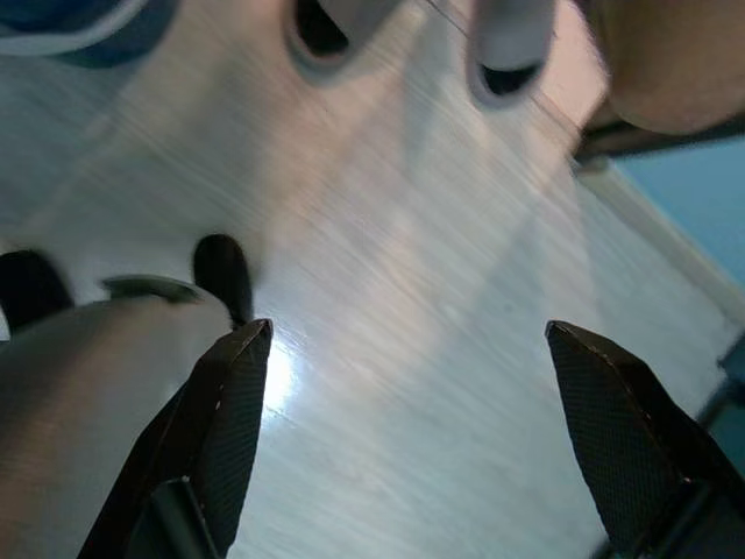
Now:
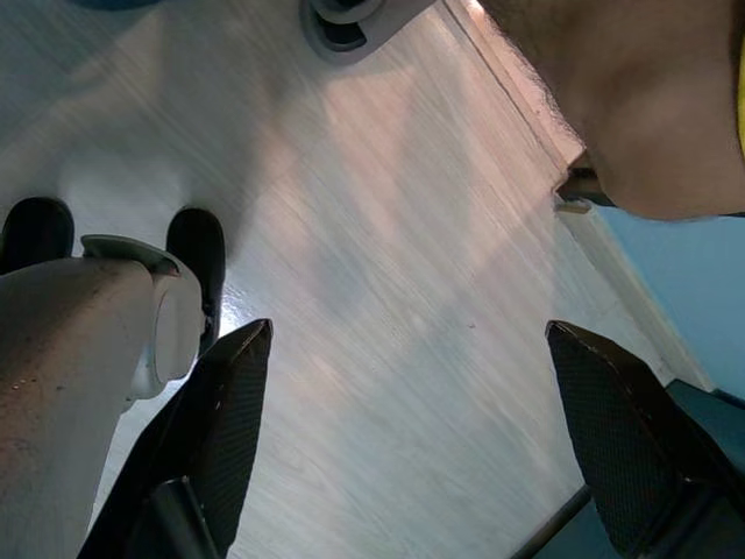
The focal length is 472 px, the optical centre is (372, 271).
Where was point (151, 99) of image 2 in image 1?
[159, 140]
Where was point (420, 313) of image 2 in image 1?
[453, 303]
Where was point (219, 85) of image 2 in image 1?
[218, 115]
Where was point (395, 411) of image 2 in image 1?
[444, 407]
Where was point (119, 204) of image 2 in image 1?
[145, 243]
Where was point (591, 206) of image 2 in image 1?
[611, 163]
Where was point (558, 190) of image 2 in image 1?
[573, 154]
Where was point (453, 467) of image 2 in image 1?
[516, 458]
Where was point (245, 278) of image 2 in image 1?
[272, 295]
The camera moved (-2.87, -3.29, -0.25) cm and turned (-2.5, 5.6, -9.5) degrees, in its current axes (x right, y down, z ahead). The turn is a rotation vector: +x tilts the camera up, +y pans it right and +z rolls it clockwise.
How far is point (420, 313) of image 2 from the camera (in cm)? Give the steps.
In image 1: (453, 303)
Lens distortion: small
Corrected for the turn = (453, 303) rotated by (2.5, -5.6, 9.5) degrees = (402, 291)
Disparity in y = 291 - 313 = -22 px
Pixels from centre = 291 - 271 = 20 px
Depth = (focal length * move down - pixels from centre * move ahead) / disparity = (472 * (-3.29) - 20 * (-0.25)) / (-22) = (-1552.88 - (-5)) / (-22) = -1547.88 / (-22) = 70.4 cm
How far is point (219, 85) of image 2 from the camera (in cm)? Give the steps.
In image 1: (218, 115)
Lens distortion: small
Corrected for the turn = (218, 115) rotated by (2.5, -5.6, 9.5) degrees = (194, 57)
Disparity in y = 57 - 85 = -28 px
Pixels from centre = 57 - 271 = -214 px
Depth = (focal length * move down - pixels from centre * move ahead) / disparity = (472 * (-3.29) - (-214) * (-0.25)) / (-28) = (-1552.88 - 53.5) / (-28) = -1606.38 / (-28) = 57.4 cm
